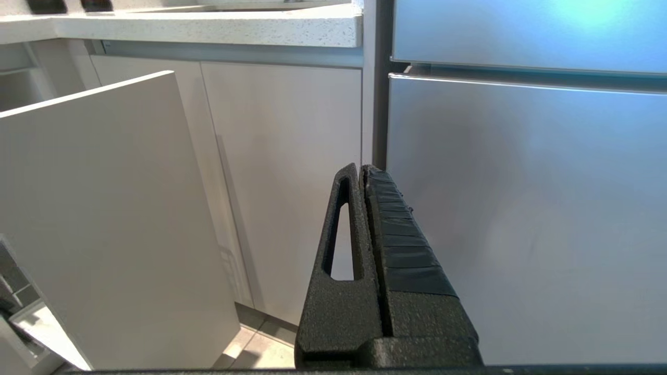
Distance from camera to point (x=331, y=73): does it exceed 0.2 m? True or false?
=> true
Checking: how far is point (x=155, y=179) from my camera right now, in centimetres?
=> 56.3 cm
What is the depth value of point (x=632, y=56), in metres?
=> 0.297 m
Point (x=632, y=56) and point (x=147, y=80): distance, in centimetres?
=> 60.2 cm
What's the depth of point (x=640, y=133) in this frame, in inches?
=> 12.3 in
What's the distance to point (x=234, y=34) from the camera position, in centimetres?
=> 52.0 cm
